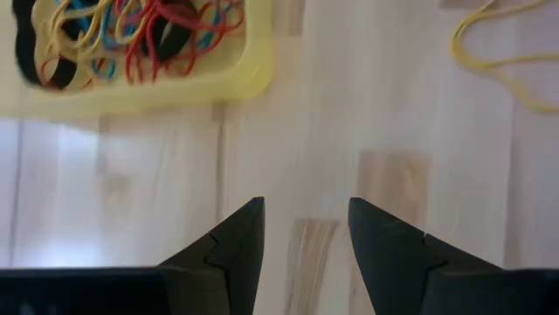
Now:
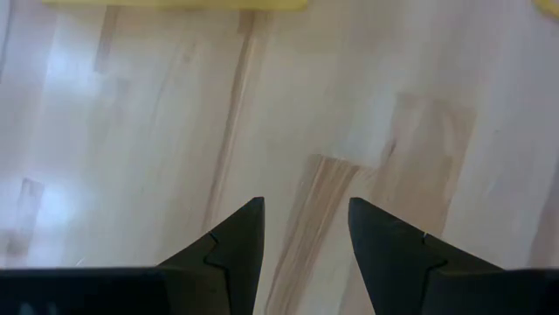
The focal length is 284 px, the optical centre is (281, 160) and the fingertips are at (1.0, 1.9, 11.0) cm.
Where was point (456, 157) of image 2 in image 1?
[420, 202]
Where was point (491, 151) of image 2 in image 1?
[449, 192]
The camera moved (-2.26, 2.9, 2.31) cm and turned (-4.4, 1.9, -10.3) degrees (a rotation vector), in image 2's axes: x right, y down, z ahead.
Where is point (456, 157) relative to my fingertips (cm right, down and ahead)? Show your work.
Match in image 1: (420, 202)
Lens distortion: small
Corrected for the turn = (420, 202) rotated by (4.4, -1.9, 10.3) degrees = (400, 202)
Disparity in x = 400 − 456 = -56 px
Pixels from centre = 400 − 281 = 119 px
Depth = (focal length × move right − pixels from centre × move ahead) / disparity = (284 × (-2.26) − 119 × 2.31) / (-56) = (-641.84 − 274.89) / (-56) = -916.73 / (-56) = 16.4 cm
Right of the camera = (x − centre x) × depth / focal length = (456 − 281) × 16.4 / 284 = 10.1 cm
Down from the camera = (y − centre y) × depth / focal length = (157 − 160) × 16.4 / 284 = -0.2 cm
Offset = (right, down, depth) − fingertips = (10.1, -0.2, 16.4) − (1.0, 1.9, 11.0) = (9.1, -2.1, 5.4) cm
If I closed now, would that point be between the fingertips? no
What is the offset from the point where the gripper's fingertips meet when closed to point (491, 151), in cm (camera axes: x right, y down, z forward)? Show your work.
Match in image 1: (449, 192)
Lens distortion: small
Corrected for the turn = (449, 192) rotated by (4.4, -1.9, 10.3) degrees = (429, 198)
Disparity in x = 429 − 491 = -62 px
Pixels from centre = 429 − 281 = 148 px
Depth = (focal length × move right − pixels from centre × move ahead) / disparity = (284 × (-2.26) − 148 × 2.31) / (-62) = (-641.84 − 341.88) / (-62) = -983.72 / (-62) = 15.9 cm
Right of the camera = (x − centre x) × depth / focal length = (491 − 281) × 15.9 / 284 = 11.8 cm
Down from the camera = (y − centre y) × depth / focal length = (151 − 160) × 15.9 / 284 = -0.5 cm
Offset = (right, down, depth) − fingertips = (11.8, -0.5, 15.9) − (1.0, 1.9, 11.0) = (10.8, -2.4, 4.9) cm
If I closed now, would that point be between the fingertips? no
